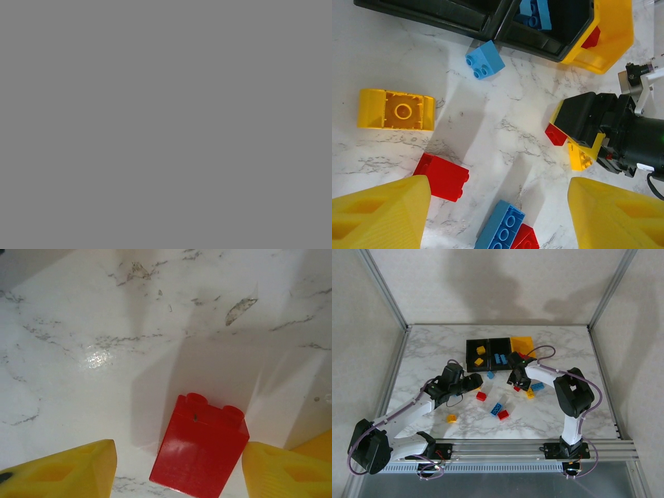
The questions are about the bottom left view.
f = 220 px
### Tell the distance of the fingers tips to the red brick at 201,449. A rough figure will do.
~1 centimeter.

